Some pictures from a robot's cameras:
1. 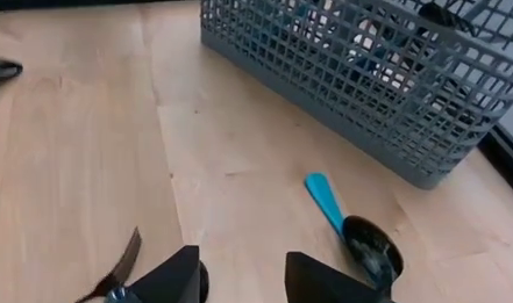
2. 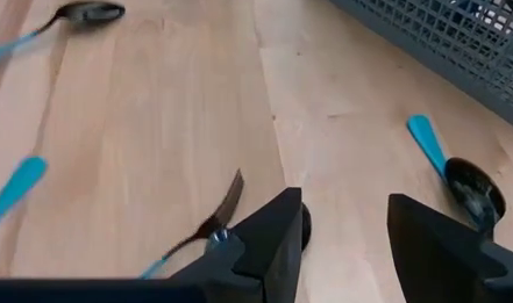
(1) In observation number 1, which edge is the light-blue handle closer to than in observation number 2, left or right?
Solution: left
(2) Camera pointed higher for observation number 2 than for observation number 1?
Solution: no
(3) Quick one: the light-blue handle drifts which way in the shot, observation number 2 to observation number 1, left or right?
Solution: left
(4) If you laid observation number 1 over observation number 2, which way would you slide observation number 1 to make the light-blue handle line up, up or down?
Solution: up
